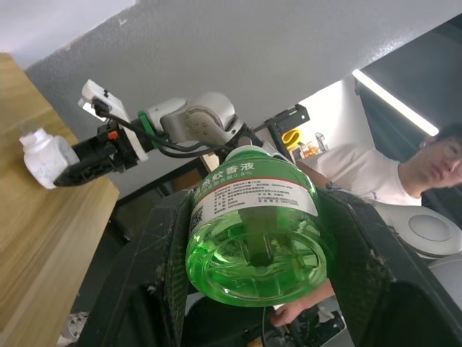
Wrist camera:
> For this photo, is the white shirt or the bottle located at (260, 251) closer to the camera?
The bottle.
> Give me the direct distance from the white shirt located at (356, 169) to the bottle located at (260, 251). I need it in cm. A rough figure will do.
About 94 cm.
> Find the true width of the bottle located at (260, 251). I need it in cm. A rough figure will do.
About 4 cm.
